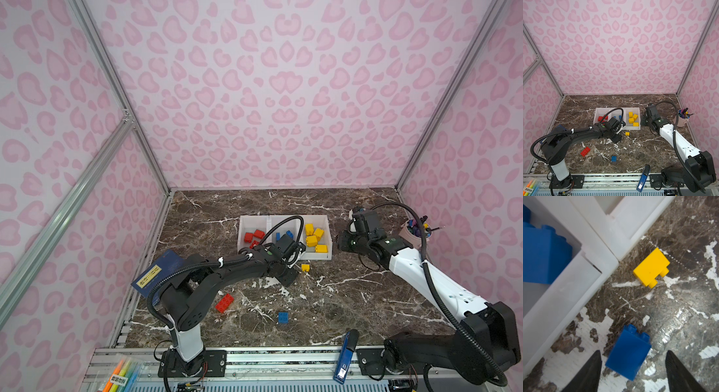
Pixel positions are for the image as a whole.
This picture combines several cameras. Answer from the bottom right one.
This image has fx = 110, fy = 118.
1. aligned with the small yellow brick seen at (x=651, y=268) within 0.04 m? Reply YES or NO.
NO
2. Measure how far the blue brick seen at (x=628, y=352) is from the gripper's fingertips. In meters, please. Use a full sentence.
From the fingertips, the distance to the blue brick seen at (x=628, y=352) comes to 0.013 m.
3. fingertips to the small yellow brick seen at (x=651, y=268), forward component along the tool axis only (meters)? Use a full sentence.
The approach depth from the fingertips to the small yellow brick seen at (x=651, y=268) is about 0.042 m.
